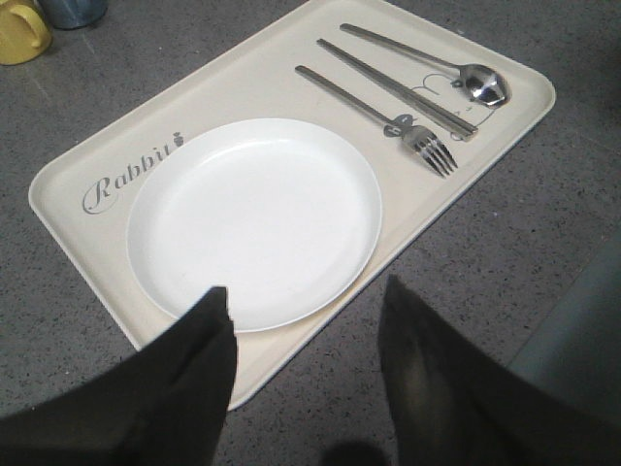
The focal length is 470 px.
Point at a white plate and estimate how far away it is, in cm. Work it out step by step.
Location: (262, 209)
Endpoints: (130, 262), (378, 187)
Size in pixels = sqrt((378 - 130)^2 + (262 - 187)^2) = 259 px
Physical size: about 18.3 cm
Depth = focal length * physical size / size in pixels = 470 * 18.3 / 259 = 33.2 cm
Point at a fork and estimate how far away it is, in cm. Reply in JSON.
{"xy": [419, 138], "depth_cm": 37.2}
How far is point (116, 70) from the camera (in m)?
0.49
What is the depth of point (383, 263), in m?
0.32
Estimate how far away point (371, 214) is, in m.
0.34
